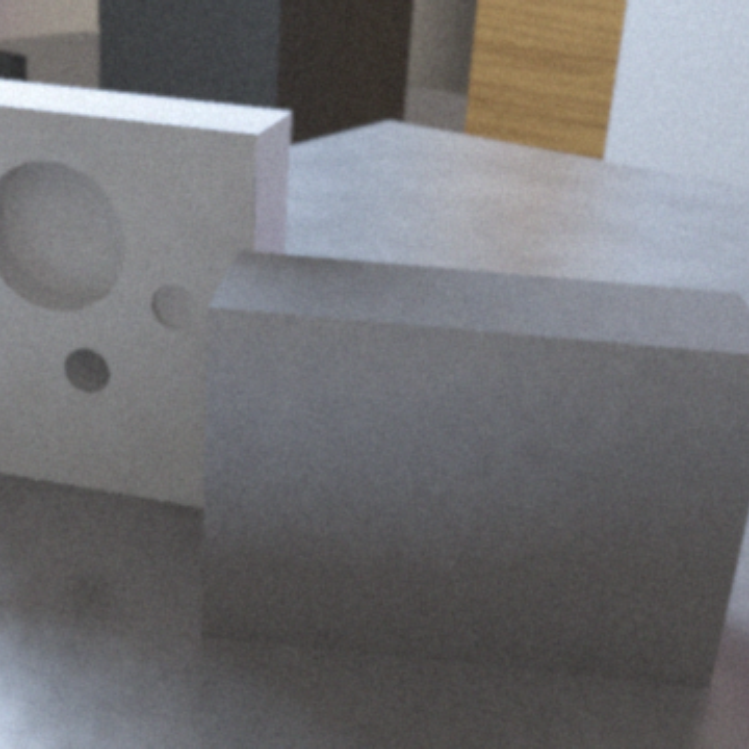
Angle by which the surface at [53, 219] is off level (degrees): 90 deg
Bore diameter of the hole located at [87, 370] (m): 0.016 m
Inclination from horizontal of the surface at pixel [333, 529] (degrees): 90 deg
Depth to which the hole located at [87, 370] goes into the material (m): 0.019 m
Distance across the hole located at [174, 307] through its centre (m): 0.015 m
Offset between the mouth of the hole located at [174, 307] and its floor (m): 0.004 m
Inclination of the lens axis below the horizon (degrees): 23 deg
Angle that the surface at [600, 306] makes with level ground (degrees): 0 deg
